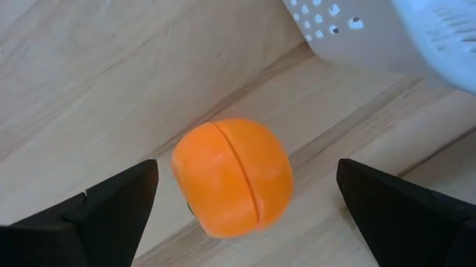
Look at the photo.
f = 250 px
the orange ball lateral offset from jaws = 8 mm left.
